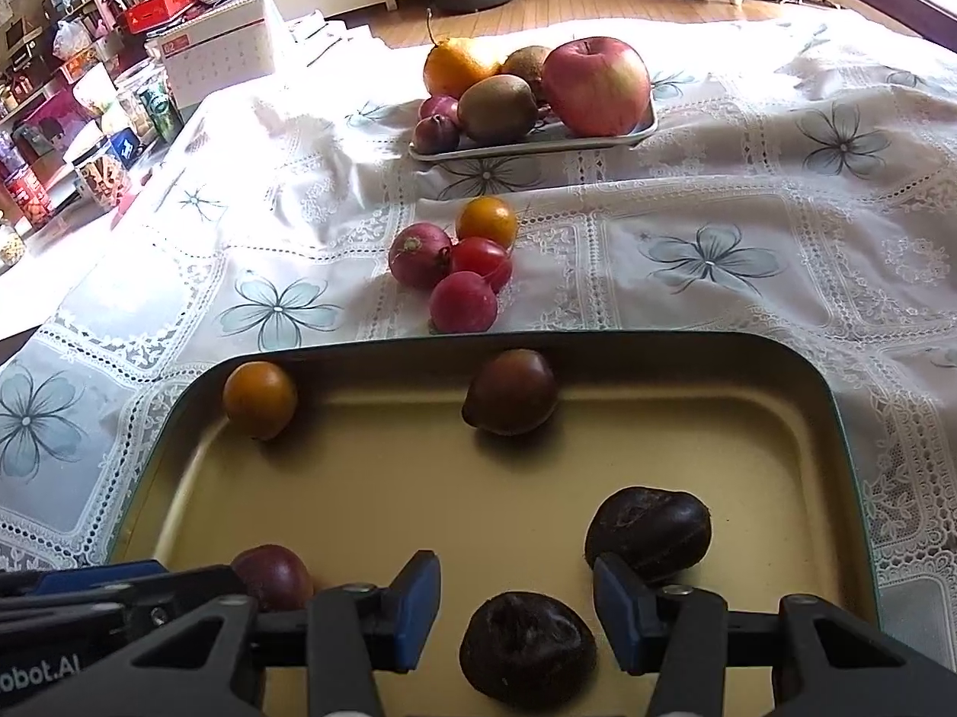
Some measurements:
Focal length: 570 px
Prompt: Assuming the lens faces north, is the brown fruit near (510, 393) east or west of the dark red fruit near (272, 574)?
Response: east

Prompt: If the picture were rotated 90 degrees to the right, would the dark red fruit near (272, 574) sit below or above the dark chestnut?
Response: above

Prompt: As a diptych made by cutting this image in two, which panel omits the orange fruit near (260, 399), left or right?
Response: right

